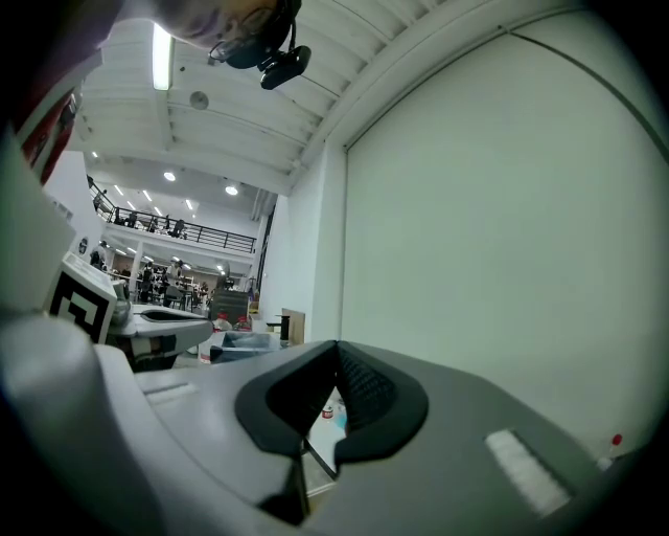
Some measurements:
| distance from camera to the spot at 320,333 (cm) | 90.4 |
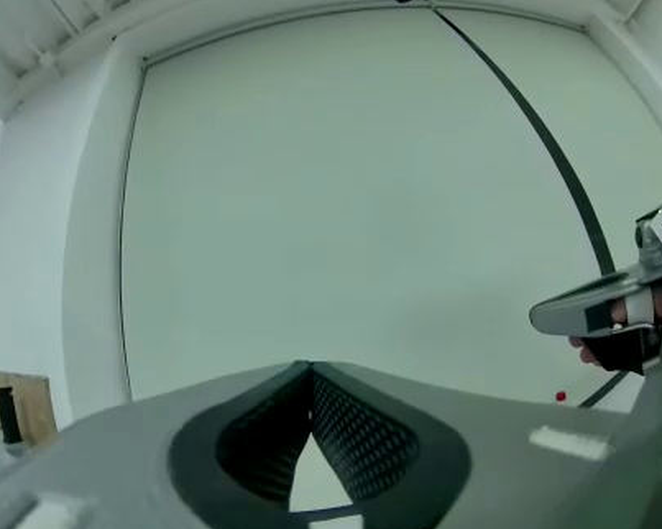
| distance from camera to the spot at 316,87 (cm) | 83.1 |
